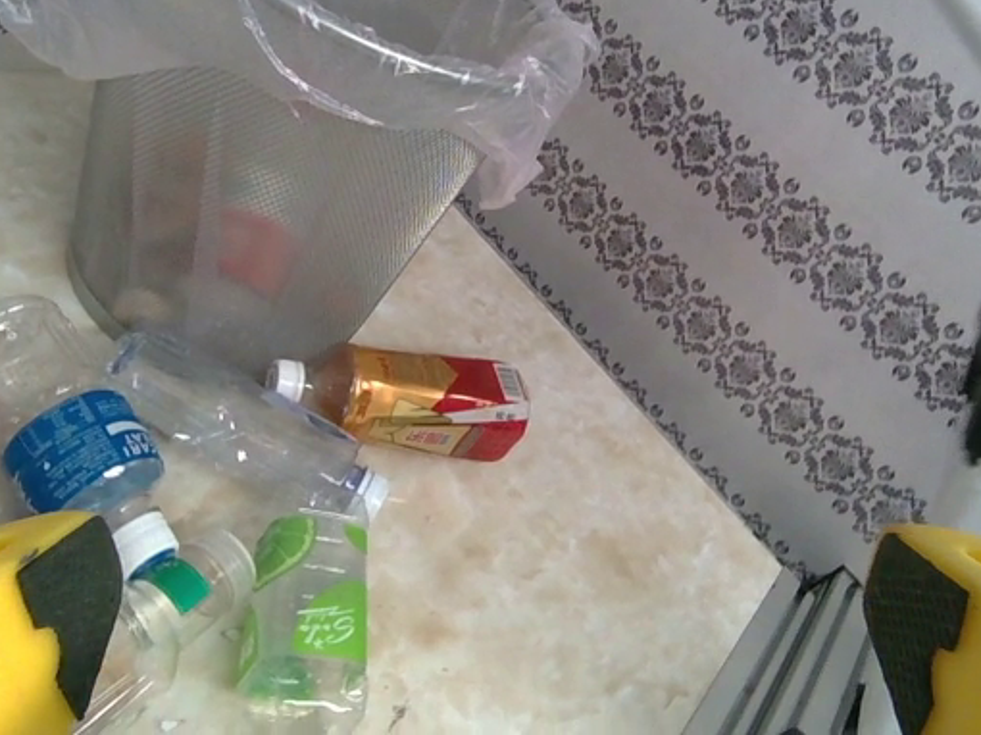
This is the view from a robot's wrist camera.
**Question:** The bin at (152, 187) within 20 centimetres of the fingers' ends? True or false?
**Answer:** false

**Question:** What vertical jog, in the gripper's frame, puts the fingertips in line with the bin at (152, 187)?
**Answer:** down by 6.4 centimetres

